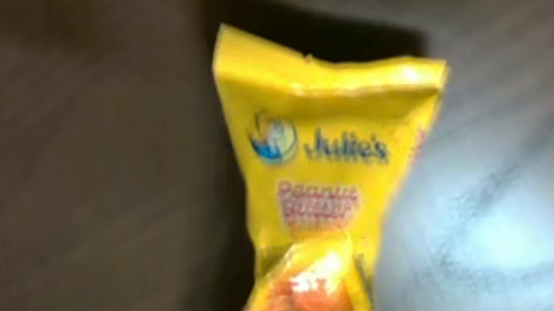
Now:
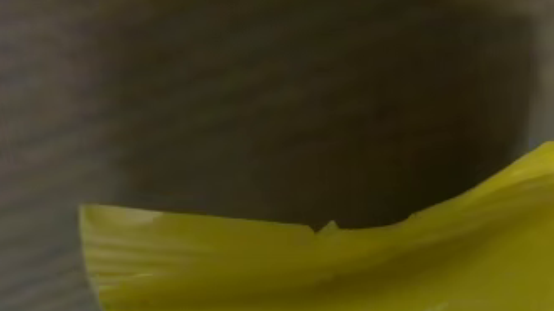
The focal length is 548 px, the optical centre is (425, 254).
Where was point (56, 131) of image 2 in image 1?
[20, 76]
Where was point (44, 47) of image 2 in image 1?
out of view
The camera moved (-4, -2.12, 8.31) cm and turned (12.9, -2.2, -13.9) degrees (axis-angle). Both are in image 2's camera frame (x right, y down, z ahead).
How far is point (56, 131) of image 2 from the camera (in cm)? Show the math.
In image 1: (20, 76)
Lens distortion: too large to triangulate
Estimated depth ≈ 8.7 cm
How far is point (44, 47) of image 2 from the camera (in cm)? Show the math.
In image 1: out of view, so can't triangulate
Estimated depth ≈ 8.4 cm
